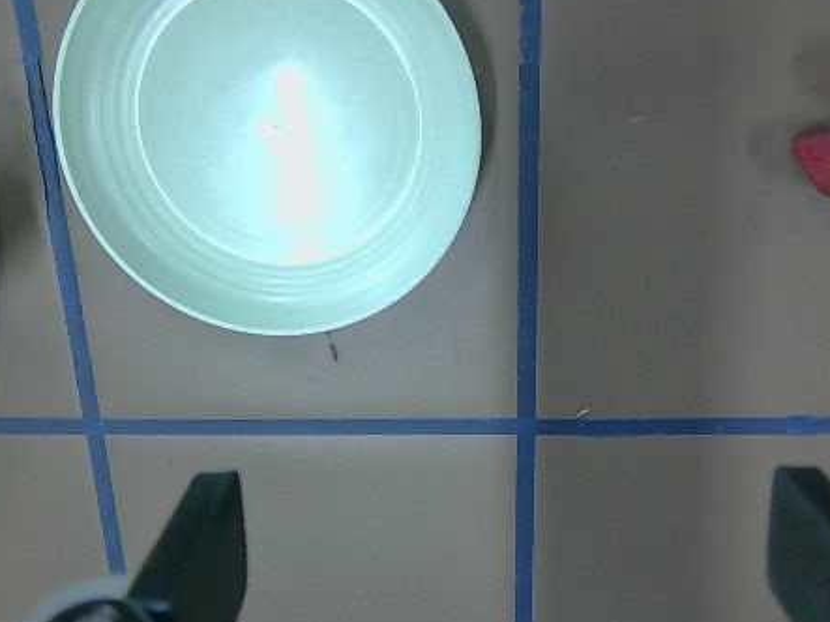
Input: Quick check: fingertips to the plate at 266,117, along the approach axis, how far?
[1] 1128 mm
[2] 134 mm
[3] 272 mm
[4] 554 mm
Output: 3
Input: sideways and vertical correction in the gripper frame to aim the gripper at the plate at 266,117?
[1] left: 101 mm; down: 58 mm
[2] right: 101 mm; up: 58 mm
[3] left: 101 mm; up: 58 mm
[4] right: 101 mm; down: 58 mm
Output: 3
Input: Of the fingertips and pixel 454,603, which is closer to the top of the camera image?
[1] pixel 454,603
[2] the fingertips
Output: 2
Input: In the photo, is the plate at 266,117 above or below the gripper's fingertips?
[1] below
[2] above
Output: 2
